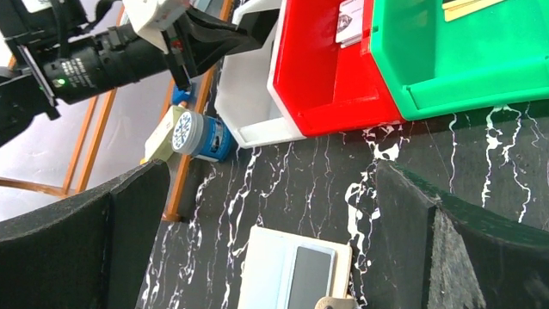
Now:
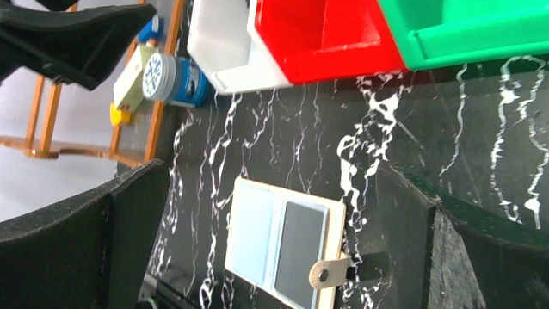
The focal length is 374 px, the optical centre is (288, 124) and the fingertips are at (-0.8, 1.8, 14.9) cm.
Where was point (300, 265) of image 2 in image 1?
[308, 307]
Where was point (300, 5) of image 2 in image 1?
[314, 68]
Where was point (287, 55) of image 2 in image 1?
[301, 110]
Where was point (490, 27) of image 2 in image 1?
[468, 81]
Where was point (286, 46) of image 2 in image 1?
[301, 102]
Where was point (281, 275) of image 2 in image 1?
out of view
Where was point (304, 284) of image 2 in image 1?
out of view
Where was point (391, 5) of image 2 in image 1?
[386, 64]
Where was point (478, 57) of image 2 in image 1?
[463, 106]
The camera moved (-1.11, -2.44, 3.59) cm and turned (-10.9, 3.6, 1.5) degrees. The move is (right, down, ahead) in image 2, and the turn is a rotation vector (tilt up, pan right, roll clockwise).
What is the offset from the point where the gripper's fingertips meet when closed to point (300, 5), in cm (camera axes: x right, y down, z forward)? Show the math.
In image 1: (314, 68)
Lens distortion: small
Without the rotation = (314, 68) rotated by (10.9, -3.6, -1.5) degrees = (289, -8)
Parallax in y = -8 - 5 = -13 px
Pixels from centre = -8 - 124 = -132 px
Depth = (focal length × move down - pixels from centre × move ahead) / parallax = (374 × (-2.44) - (-132) × 3.59) / (-13) = (-912.56 - (-473.88)) / (-13) = -438.68 / (-13) = 33.7 cm
Right of the camera = (x - centre x) × depth / focal length = (300 - 288) × 33.7 / 374 = 1.1 cm
Down from the camera = (y - centre y) × depth / focal length = (5 - 124) × 33.7 / 374 = -10.7 cm
Offset = (right, down, depth) - fingertips = (1.1, -10.7, 33.7) - (-0.8, 1.8, 14.9) = (1.9, -12.5, 18.8) cm
If I closed now, would that point be between the fingertips? no
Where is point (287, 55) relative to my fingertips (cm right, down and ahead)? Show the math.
In image 1: (301, 110)
Lens distortion: small
Without the rotation = (301, 110) rotated by (10.9, -3.6, -1.5) degrees = (276, 37)
Parallax in y = 37 - 55 = -18 px
Pixels from centre = 37 - 124 = -87 px
Depth = (focal length × move down - pixels from centre × move ahead) / parallax = (374 × (-2.44) - (-87) × 3.59) / (-18) = (-912.56 - (-312.33)) / (-18) = -600.23 / (-18) = 33.3 cm
Right of the camera = (x - centre x) × depth / focal length = (287 - 288) × 33.3 / 374 = -0.1 cm
Down from the camera = (y - centre y) × depth / focal length = (55 - 124) × 33.3 / 374 = -6.1 cm
Offset = (right, down, depth) - fingertips = (-0.1, -6.1, 33.3) - (-0.8, 1.8, 14.9) = (0.7, -7.9, 18.4) cm
If I closed now, would that point be between the fingertips? no
